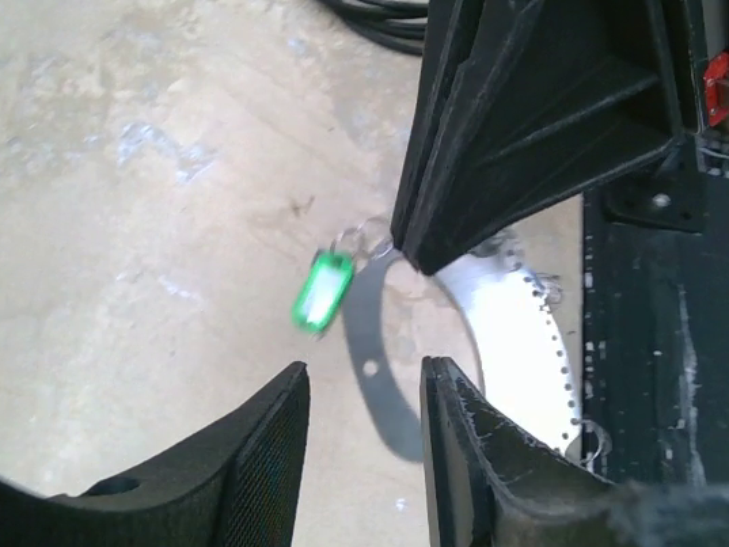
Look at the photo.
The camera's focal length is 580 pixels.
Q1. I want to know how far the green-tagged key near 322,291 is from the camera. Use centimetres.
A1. Measured from the camera, the green-tagged key near 322,291 is 32.7 centimetres away.

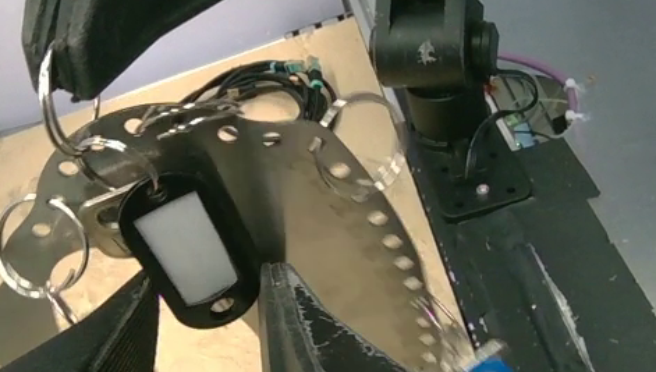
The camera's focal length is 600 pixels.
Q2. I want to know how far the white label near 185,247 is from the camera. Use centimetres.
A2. Measured from the camera, the white label near 185,247 is 13.0 centimetres away.

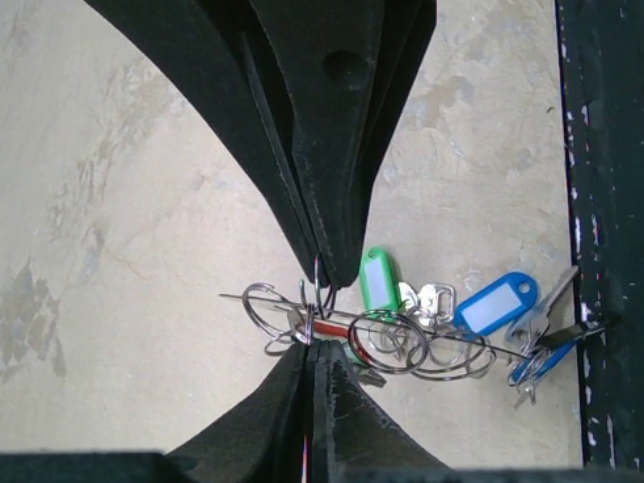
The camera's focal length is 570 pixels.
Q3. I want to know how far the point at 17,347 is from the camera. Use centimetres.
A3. Measured from the camera, the point at 17,347 is 46.7 centimetres away.

